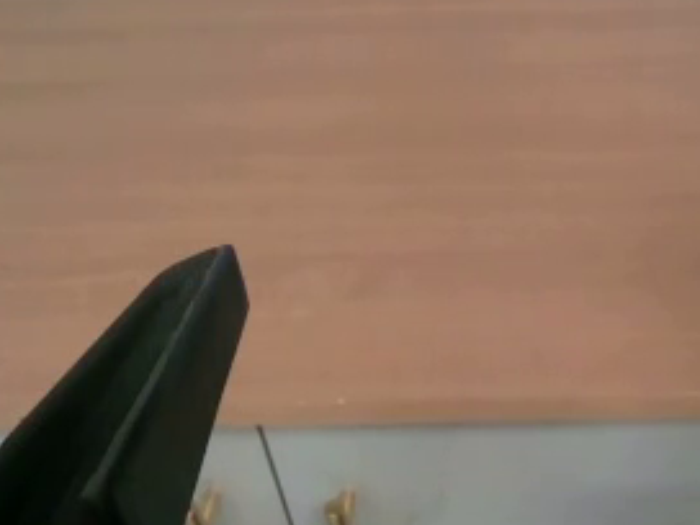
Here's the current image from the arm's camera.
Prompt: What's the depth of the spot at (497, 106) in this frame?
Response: Around 63.5 cm

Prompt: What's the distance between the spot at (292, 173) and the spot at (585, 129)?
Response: Around 21.1 cm

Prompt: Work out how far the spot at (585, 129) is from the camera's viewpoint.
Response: Around 59.3 cm

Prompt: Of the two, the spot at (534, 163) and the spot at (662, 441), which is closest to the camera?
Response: The spot at (662, 441)

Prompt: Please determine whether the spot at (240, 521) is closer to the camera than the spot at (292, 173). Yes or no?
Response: Yes

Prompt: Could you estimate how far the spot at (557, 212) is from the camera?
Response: Around 51.9 cm

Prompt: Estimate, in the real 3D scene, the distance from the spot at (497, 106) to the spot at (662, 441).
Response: Around 31.4 cm

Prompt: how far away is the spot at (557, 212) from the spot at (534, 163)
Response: Around 5.9 cm

